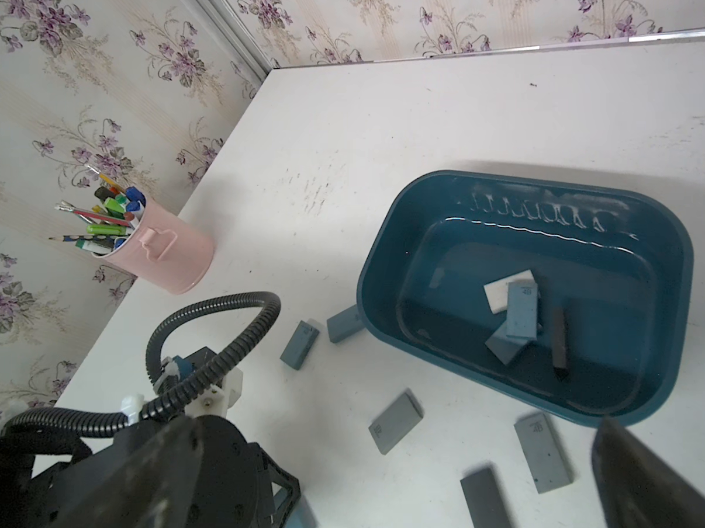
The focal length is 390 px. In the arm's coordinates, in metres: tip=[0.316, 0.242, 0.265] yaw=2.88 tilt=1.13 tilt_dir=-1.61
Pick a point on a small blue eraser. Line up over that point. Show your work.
Small blue eraser: at (304, 337)
Spot straight below the gripper: (536, 493)
Gap right in the image ≈ -0.215 m
Gap up in the image ≈ 0.136 m
Image right, in the arm's axes = (cos(yaw), sin(yaw)) = (cos(2.88), sin(2.88)) = (-0.966, 0.259)
Image up, in the arm's axes = (-sin(yaw), cos(yaw)) = (-0.259, -0.966)
Move = gap right * image right + gap up * image up = -0.215 * (-0.966, 0.259) + 0.136 * (-0.259, -0.966) = (0.172, -0.187) m
Goal = tip + move = (0.316, 0.242) + (0.172, -0.187) = (0.488, 0.055) m
Length of the move = sqrt(0.172^2 + (-0.187)^2) = 0.254 m
Lined up before the move (within 0.02 m)? 0.254 >= 0.02, so no
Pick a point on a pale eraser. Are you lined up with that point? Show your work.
Pale eraser: at (498, 288)
Spot straight below the gripper: (536, 493)
Gap right in the image ≈ -0.001 m
Gap up in the image ≈ 0.149 m
Image right, in the arm's axes = (cos(yaw), sin(yaw)) = (cos(2.88), sin(2.88)) = (-0.966, 0.259)
Image up, in the arm's axes = (-sin(yaw), cos(yaw)) = (-0.259, -0.966)
Move = gap right * image right + gap up * image up = -0.001 * (-0.966, 0.259) + 0.149 * (-0.259, -0.966) = (-0.038, -0.144) m
Goal = tip + move = (0.316, 0.242) + (-0.038, -0.144) = (0.278, 0.098) m
Length of the move = sqrt((-0.038)^2 + (-0.144)^2) = 0.149 m
Lined up (within 0.02 m)? 0.149 >= 0.02, so no
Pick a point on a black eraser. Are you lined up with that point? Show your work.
Black eraser: at (479, 485)
Spot straight below the gripper: (536, 493)
Gap right in the image ≈ -0.040 m
Gap up in the image ≈ 0.005 m
Image right, in the arm's axes = (cos(yaw), sin(yaw)) = (cos(2.88), sin(2.88)) = (-0.966, 0.259)
Image up, in the arm's axes = (-sin(yaw), cos(yaw)) = (-0.259, -0.966)
Move = gap right * image right + gap up * image up = -0.040 * (-0.966, 0.259) + 0.005 * (-0.259, -0.966) = (0.037, -0.015) m
Goal = tip + move = (0.316, 0.242) + (0.037, -0.015) = (0.353, 0.227) m
Length of the move = sqrt(0.037^2 + (-0.015)^2) = 0.040 m
Lined up (within 0.02 m)? 0.040 >= 0.02, so no
